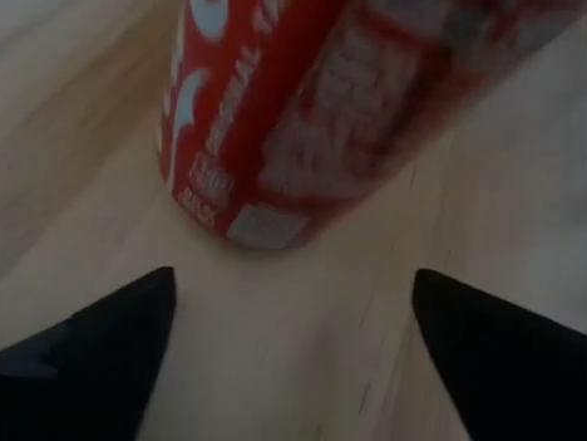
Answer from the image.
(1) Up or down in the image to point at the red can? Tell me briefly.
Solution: Move the hand up.
